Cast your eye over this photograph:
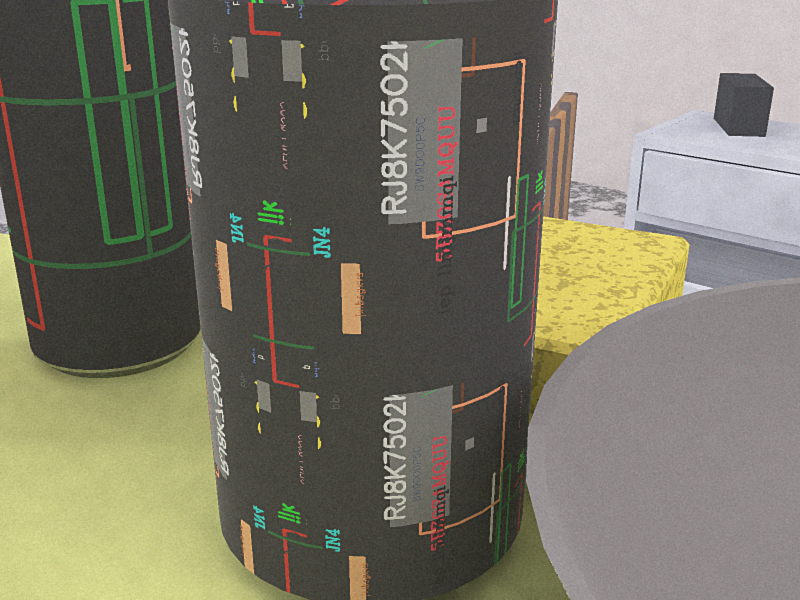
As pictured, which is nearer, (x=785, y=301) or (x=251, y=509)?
(x=251, y=509)

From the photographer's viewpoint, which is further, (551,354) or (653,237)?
(653,237)

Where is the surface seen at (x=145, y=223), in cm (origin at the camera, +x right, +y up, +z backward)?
(-7.2, 2.2, -25.3)

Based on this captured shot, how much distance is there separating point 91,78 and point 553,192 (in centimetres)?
206.6

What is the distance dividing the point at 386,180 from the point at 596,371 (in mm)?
65

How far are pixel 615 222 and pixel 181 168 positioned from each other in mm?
2539

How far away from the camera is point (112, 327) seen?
10.20 inches

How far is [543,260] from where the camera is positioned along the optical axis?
25.7 centimetres

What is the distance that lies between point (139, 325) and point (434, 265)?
0.143 m

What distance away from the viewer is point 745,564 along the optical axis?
0.595ft

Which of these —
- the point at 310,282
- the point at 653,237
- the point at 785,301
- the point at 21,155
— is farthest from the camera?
the point at 653,237

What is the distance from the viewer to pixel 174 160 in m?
0.259

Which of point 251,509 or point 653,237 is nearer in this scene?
point 251,509

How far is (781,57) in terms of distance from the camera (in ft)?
8.356

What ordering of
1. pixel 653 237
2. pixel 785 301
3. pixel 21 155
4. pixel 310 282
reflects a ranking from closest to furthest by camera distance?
pixel 310 282
pixel 785 301
pixel 21 155
pixel 653 237

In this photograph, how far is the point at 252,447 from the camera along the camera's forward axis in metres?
0.167

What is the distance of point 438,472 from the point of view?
164 millimetres

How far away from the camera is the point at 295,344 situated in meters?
0.152

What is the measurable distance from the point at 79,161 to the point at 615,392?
15.3 cm

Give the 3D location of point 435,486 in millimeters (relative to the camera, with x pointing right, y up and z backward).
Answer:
(7, -35, -165)

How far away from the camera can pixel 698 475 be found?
18.9 centimetres

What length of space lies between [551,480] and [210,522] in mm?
97

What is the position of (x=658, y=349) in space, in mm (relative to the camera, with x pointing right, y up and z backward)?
(56, -11, -193)
